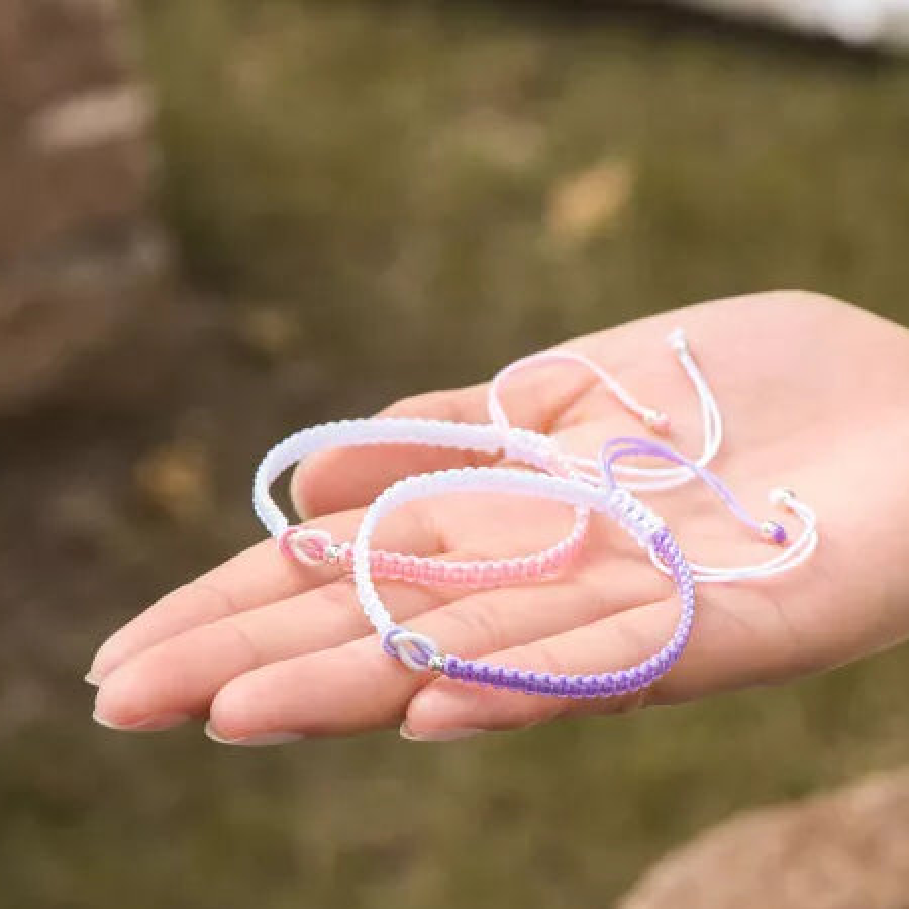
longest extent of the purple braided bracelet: 2.4 in
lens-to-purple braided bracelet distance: 17.6 in
